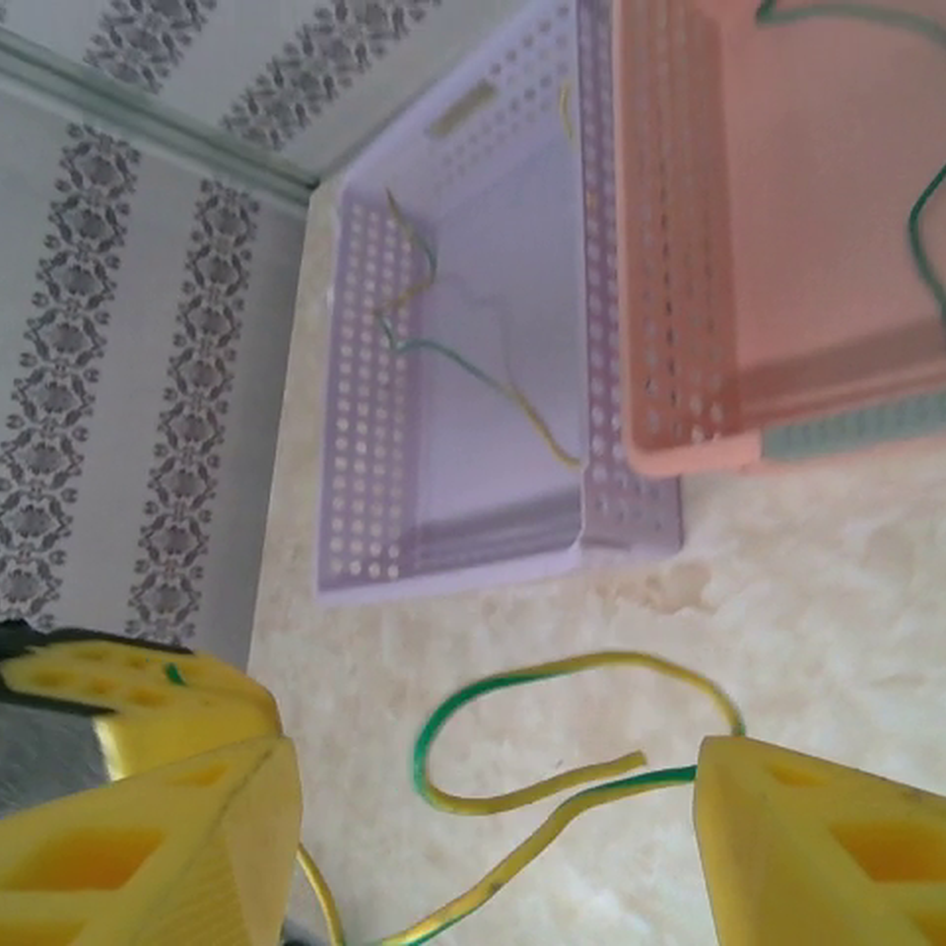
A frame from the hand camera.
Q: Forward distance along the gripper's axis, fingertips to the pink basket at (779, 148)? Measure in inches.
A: 14.1 in
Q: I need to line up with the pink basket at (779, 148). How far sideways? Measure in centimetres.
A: right: 14.7 cm
